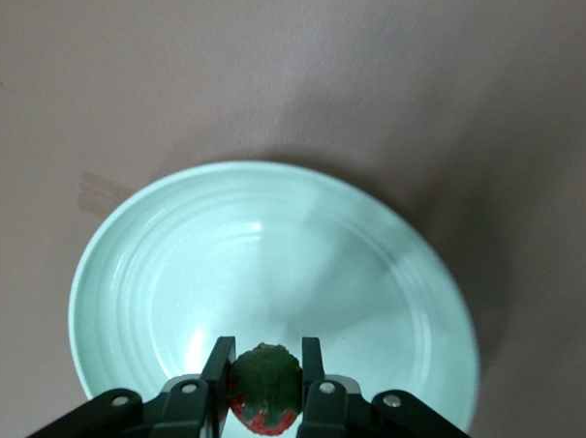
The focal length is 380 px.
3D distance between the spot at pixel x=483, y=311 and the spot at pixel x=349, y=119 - 4.3 inches
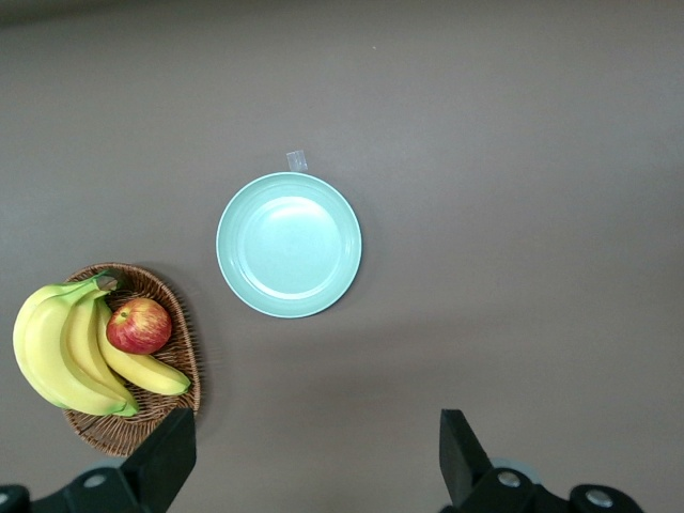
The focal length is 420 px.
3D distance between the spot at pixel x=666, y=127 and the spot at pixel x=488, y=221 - 10.5 inches
